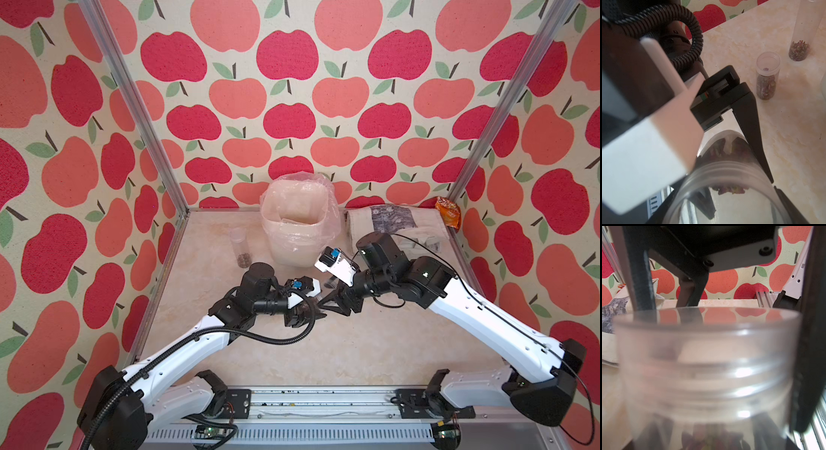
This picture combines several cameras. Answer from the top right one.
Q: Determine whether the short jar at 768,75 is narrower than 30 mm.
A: No
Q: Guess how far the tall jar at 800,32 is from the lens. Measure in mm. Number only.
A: 355
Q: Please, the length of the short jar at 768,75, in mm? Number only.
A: 123
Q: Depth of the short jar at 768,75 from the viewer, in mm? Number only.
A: 311
